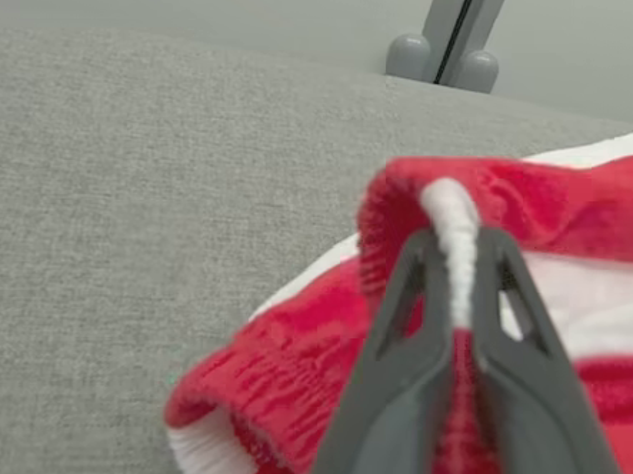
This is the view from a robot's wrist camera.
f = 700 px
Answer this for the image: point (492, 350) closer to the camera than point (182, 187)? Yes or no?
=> yes
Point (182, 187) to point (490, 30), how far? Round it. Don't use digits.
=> fifty centimetres
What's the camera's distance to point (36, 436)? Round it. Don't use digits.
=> seventeen centimetres
